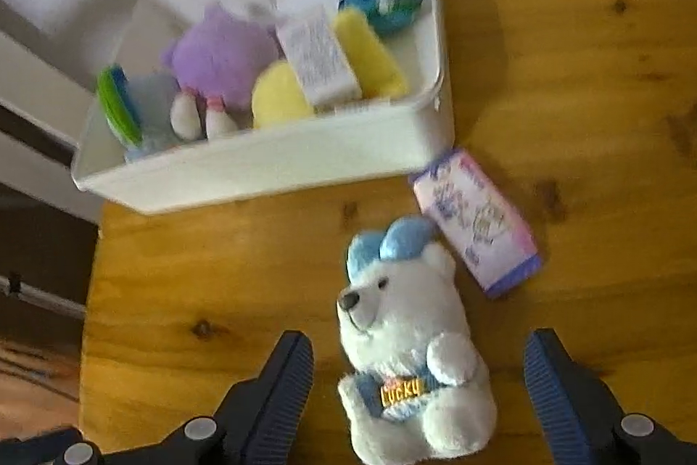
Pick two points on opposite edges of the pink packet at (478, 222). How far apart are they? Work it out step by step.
Physical size ≈ 8.9 cm
Endpoints: (432, 163), (522, 280)
Size in the image = √((522 - 432)² + (280 - 163)²) = 148 px
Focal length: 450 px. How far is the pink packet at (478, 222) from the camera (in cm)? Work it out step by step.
Distance = focal length · physical size / size in the image = 450 · 8.9 / 148 = 27.1 cm
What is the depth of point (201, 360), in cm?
27.5
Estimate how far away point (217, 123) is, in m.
0.315
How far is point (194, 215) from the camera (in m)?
0.323
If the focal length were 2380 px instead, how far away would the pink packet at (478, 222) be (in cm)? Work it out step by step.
Distance = focal length · physical size / size in the image = 2380 · 8.9 / 148 = 143.1 cm
